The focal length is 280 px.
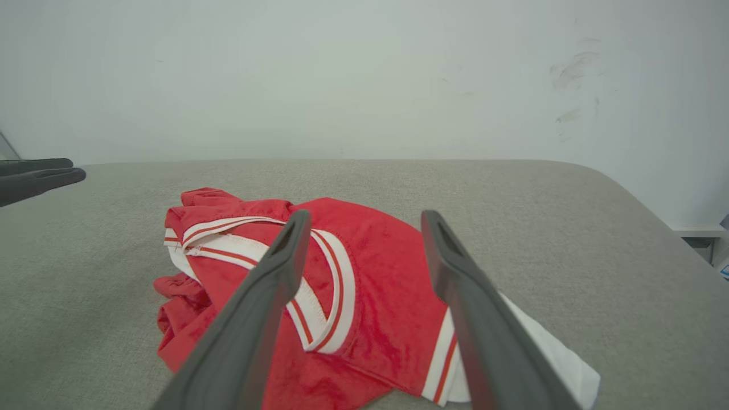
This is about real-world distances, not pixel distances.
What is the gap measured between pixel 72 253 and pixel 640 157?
99.1 cm

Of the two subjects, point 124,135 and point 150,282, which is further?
point 124,135

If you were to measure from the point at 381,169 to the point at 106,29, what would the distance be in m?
0.643

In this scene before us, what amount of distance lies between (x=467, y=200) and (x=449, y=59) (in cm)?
31.5

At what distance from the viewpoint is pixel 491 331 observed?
0.063 metres

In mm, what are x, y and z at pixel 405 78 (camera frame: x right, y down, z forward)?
(84, -242, 544)

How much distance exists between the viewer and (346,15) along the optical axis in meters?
0.495

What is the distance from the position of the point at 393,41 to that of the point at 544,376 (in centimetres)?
56.5

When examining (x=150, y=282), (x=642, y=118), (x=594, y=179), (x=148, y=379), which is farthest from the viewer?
(x=642, y=118)

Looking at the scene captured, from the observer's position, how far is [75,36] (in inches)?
21.74

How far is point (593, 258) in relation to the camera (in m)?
0.269

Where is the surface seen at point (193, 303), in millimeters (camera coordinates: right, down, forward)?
(-136, 82, 219)

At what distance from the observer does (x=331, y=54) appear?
1.749ft

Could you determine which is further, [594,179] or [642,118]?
[642,118]

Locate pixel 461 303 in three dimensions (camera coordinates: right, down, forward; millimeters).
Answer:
(25, 27, 72)

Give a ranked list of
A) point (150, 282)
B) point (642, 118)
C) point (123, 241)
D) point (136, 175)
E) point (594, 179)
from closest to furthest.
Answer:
point (150, 282) < point (123, 241) < point (594, 179) < point (136, 175) < point (642, 118)

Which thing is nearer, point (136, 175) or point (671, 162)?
point (136, 175)

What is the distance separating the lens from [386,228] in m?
0.239

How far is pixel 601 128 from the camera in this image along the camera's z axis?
55.7 cm

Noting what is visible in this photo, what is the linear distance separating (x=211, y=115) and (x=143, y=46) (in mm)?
179

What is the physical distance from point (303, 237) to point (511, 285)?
0.739 ft

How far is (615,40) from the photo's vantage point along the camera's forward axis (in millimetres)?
470

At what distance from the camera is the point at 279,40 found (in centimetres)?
52.7
